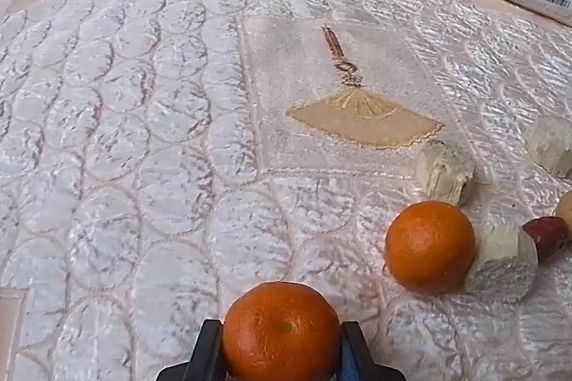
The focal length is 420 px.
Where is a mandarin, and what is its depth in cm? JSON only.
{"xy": [284, 342], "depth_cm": 10.4}
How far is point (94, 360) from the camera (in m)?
0.124
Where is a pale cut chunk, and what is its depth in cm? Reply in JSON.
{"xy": [502, 263], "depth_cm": 12.8}
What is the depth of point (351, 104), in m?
0.197
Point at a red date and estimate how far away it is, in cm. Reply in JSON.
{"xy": [544, 235], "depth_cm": 14.4}
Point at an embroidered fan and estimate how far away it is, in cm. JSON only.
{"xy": [366, 117], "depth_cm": 19.2}
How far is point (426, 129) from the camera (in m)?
0.191
